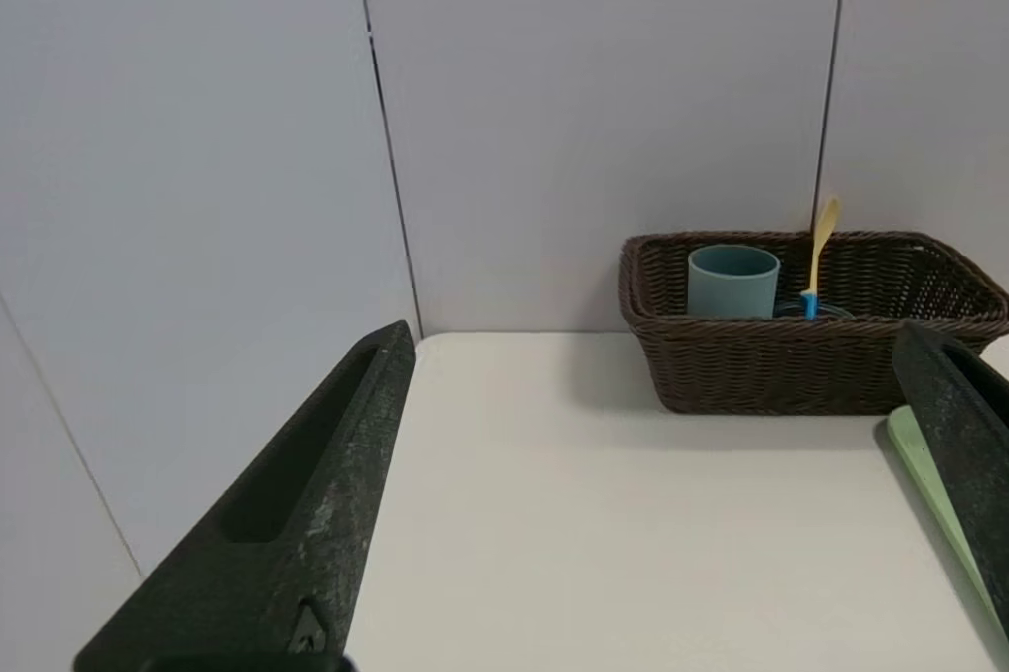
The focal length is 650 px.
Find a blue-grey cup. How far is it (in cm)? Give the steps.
Position in the image: (730, 296)
Edges: (688, 281), (776, 281)
Apparent size = 776 - 688 = 88 px
Actual size ≈ 6.6 cm
Distance = focal length · actual size / apparent size = 650 · 6.6 / 88 = 48.8 cm
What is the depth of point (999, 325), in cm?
44.3
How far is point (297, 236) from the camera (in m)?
0.463
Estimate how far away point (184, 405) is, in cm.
35.8
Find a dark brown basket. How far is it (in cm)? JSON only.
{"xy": [784, 366], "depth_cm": 48.7}
